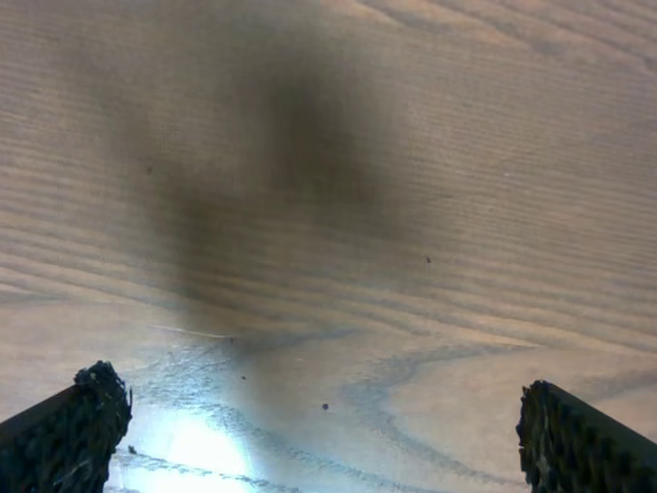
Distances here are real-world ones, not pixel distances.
What's the as-the-crow-flies distance from pixel <173, 456> to pixel <263, 73>?
20.5 cm

How far does pixel <477, 277> lie from the point of view of this shot?
25.2 cm

What's the as-the-crow-flies distance from pixel <477, 277> to pixel <578, 299>?
6.5 cm

What depth does the camera see pixel <173, 456> at?
21.5 cm

Identify the one closer to the camera: pixel <133, 288> or pixel <578, 299>.
Pixel <133, 288>

Is pixel <619, 192> less than 40 cm from the camera?
Yes

Which is farther away in this picture, pixel <22, 392> or pixel <263, 73>?
Pixel <263, 73>

Please estimate how far pixel <133, 288> lies from pixel <22, 392>.
6.9 cm

